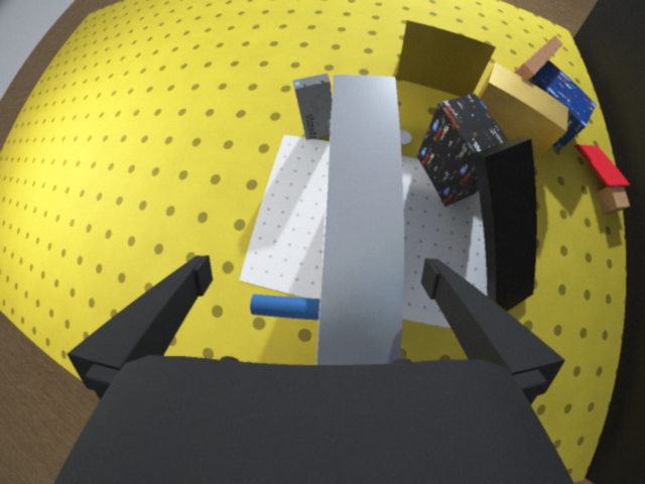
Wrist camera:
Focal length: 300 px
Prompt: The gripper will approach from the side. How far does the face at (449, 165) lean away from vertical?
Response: 0 deg

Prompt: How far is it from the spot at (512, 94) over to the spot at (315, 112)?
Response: 24.5cm

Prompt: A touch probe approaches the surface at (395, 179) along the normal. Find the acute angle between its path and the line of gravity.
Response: 0 deg

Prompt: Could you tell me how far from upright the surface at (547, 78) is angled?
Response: 90 deg

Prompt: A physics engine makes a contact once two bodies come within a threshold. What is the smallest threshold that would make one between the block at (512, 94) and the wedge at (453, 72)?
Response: 0.8cm

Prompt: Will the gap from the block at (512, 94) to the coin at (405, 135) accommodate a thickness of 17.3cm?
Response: no

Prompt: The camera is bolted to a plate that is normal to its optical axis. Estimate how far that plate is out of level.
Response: 14 deg

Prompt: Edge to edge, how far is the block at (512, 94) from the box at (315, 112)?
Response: 19.4cm

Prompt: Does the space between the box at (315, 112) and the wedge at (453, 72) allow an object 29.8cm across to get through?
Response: no

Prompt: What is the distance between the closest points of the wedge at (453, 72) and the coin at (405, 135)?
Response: 9.8cm

